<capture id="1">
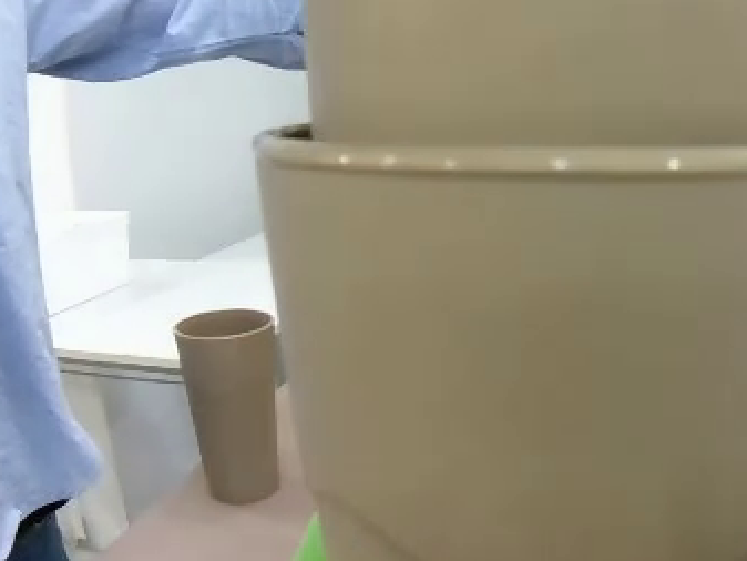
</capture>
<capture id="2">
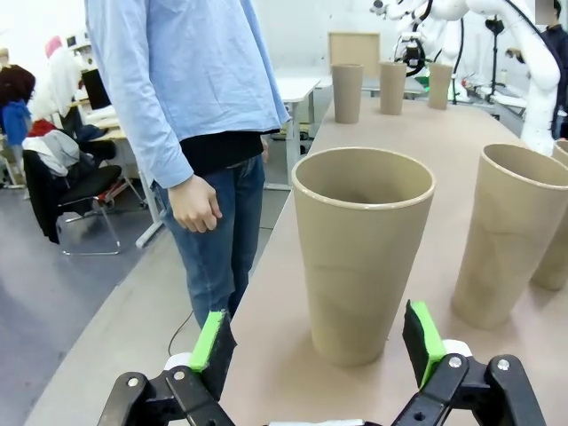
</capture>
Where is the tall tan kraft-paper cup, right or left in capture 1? Left.
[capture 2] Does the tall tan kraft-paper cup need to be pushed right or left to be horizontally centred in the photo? Left.
